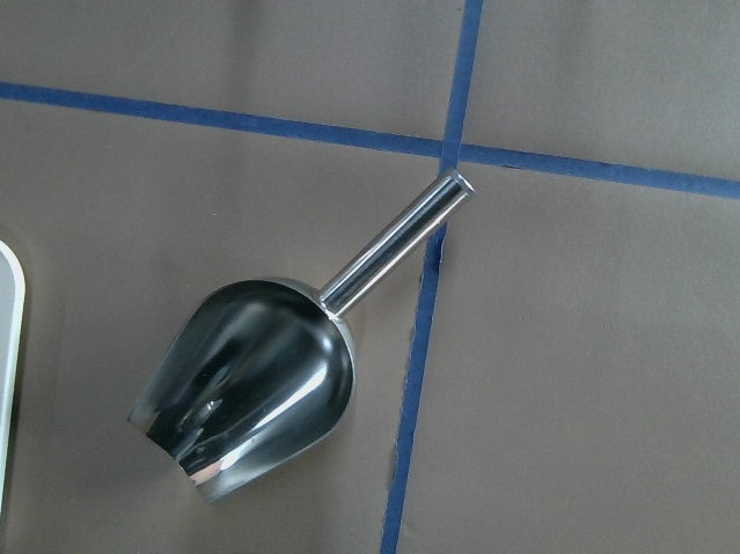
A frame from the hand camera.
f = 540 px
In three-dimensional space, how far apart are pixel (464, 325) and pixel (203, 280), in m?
0.160 m
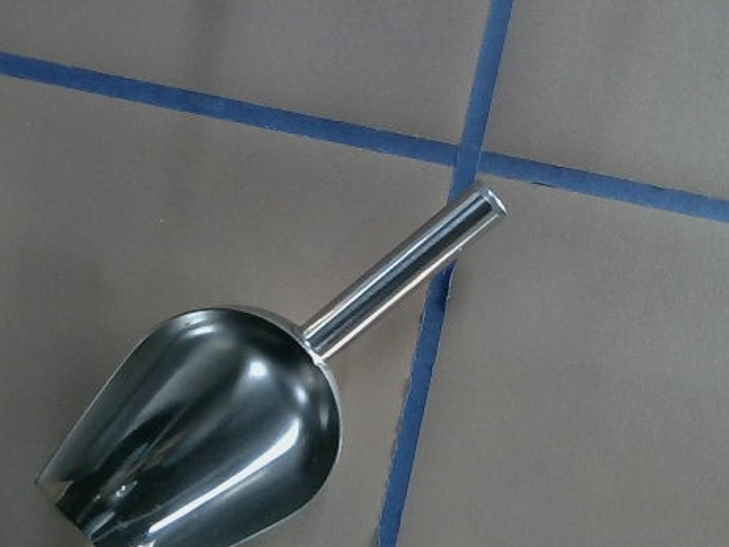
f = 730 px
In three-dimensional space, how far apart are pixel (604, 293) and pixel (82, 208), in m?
0.246 m
